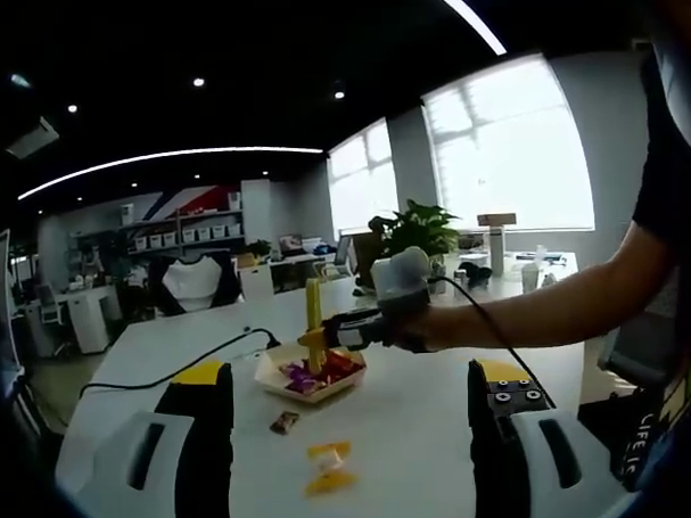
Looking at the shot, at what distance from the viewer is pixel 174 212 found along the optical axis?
4.092 meters

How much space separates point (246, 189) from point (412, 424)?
17.507 feet

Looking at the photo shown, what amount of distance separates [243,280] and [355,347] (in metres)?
2.630

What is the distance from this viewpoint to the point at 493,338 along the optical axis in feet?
0.700

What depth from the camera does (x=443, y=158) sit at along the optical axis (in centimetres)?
237.1

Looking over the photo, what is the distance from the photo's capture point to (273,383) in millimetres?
366

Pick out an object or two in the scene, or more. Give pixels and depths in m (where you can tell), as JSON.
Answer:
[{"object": "paper tray", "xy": [310, 377]}, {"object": "white table", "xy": [412, 443], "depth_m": 0.215}, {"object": "plant", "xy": [410, 230], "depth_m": 0.888}]

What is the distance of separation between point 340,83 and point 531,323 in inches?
122.61

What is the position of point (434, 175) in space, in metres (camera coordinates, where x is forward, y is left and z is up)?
(2.495, -1.015, 0.956)

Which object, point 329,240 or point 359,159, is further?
point 329,240

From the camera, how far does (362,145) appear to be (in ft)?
11.466

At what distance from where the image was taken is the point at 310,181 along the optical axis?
16.075 feet

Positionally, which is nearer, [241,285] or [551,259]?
[551,259]

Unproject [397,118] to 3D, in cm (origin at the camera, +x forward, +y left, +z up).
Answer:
(274.5, -68.8, 187.0)

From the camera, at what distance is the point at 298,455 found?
0.692 feet

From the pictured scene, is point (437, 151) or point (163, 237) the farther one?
point (163, 237)

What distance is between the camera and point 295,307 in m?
0.871

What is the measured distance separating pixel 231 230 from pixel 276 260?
2067 millimetres
